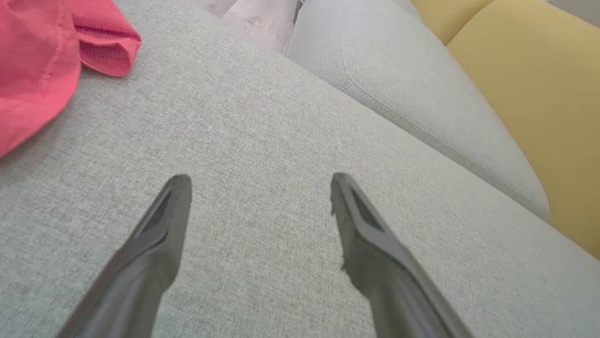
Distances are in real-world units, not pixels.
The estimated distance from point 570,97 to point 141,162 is 1059 millimeters.
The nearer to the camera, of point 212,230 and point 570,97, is point 212,230.
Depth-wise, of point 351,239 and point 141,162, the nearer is point 351,239.
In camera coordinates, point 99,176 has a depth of 157 millimeters.
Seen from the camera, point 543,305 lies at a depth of 313 millimeters.
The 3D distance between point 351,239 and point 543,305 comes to 310 millimeters.
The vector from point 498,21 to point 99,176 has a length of 1526 millimeters.
